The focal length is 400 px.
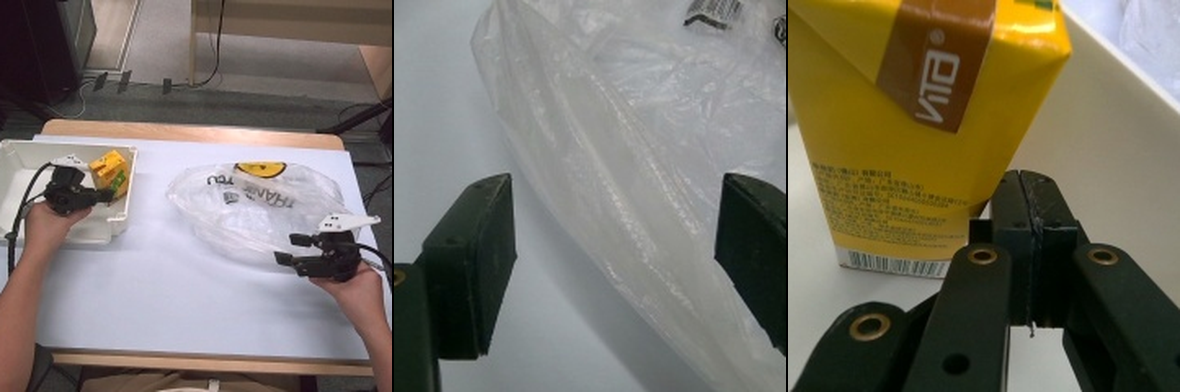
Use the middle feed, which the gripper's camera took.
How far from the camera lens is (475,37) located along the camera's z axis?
204 millimetres

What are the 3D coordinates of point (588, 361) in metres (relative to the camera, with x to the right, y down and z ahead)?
(-0.001, 0.062, 0.150)

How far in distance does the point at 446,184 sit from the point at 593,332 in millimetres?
110

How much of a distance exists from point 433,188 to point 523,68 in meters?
0.086

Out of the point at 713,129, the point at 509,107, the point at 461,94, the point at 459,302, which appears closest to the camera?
the point at 459,302

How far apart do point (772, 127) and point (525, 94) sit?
0.117 metres

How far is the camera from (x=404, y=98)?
25.3 cm

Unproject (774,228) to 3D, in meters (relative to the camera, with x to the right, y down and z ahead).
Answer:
(0.036, 0.006, 0.078)

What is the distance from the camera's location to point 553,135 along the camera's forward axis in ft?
0.456

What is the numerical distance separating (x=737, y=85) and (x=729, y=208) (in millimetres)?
134

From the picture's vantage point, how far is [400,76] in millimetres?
266

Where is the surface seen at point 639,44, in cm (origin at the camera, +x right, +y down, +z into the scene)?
(3.0, -9.0, 23.7)

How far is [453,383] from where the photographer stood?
154 mm

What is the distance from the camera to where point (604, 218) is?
120 millimetres

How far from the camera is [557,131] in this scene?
5.48 inches

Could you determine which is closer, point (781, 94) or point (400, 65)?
point (781, 94)

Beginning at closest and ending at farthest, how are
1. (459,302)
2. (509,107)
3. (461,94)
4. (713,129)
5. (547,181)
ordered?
(459,302)
(547,181)
(509,107)
(713,129)
(461,94)

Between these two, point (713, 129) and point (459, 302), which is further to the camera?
point (713, 129)

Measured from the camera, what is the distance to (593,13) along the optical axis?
229 millimetres

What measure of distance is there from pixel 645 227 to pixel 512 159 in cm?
11.4

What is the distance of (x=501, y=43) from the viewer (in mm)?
183

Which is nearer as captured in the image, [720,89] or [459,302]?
[459,302]

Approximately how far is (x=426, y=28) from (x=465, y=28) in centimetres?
3.3
